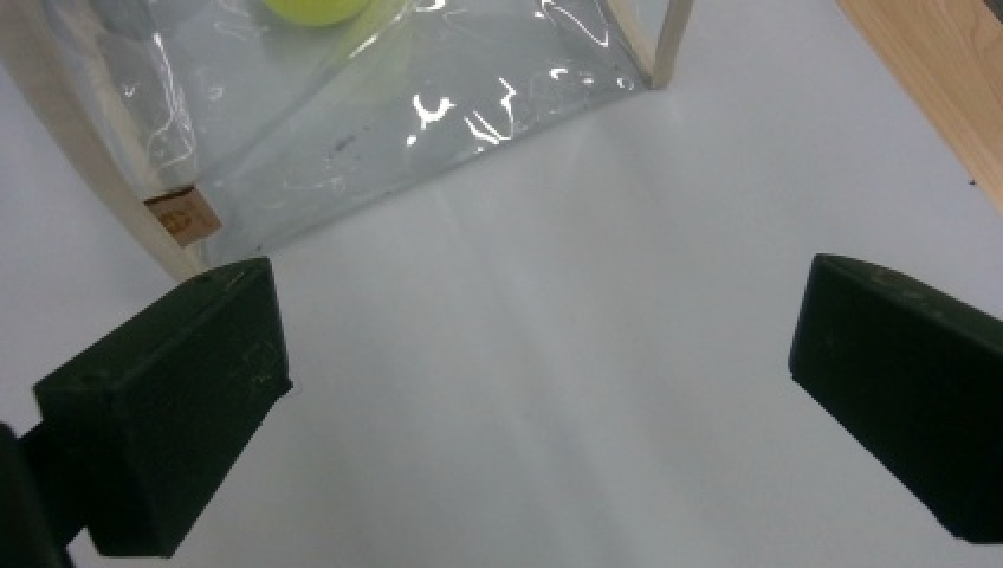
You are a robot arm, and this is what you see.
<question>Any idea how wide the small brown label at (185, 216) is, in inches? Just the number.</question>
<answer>0.7</answer>
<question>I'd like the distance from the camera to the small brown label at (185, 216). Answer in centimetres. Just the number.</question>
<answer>19.4</answer>
